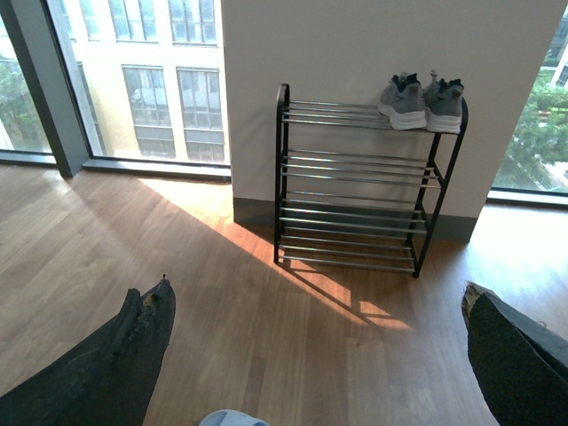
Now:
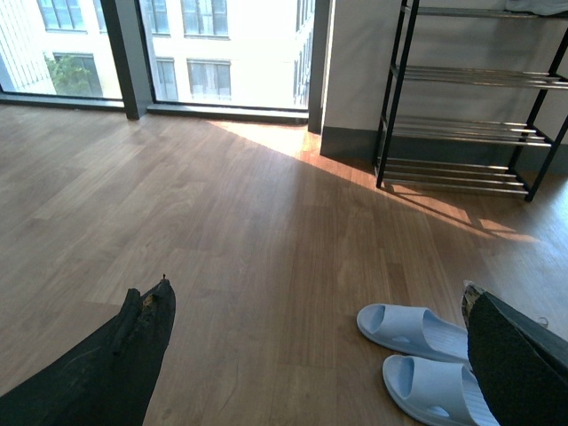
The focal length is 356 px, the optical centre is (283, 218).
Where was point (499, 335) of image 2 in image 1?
on the gripper
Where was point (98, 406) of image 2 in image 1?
on the gripper
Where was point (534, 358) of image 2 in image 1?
on the gripper
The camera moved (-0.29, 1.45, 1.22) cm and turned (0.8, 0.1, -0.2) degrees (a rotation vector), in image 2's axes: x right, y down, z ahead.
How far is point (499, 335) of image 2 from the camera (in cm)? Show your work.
Match in image 1: it moves with the camera, so can't triangulate
Depth by eye ≈ 8.3 cm
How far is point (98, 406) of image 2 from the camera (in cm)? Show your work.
Match in image 1: it moves with the camera, so can't triangulate
Depth by eye ≈ 6.5 cm
